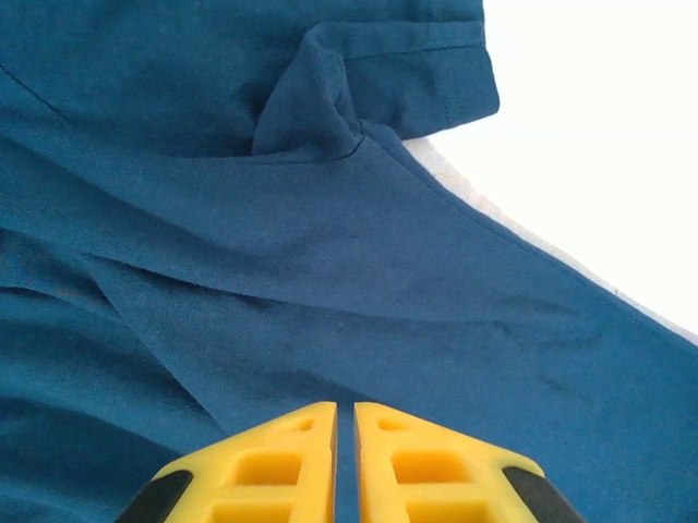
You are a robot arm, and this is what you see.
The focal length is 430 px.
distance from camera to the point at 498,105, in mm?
~189 mm
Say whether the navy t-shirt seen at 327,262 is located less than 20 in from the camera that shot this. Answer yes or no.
yes
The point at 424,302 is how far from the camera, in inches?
~7.8 in
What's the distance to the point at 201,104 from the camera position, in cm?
~15.0 cm
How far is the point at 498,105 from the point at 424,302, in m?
~0.094 m
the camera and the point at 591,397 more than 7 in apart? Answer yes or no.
yes
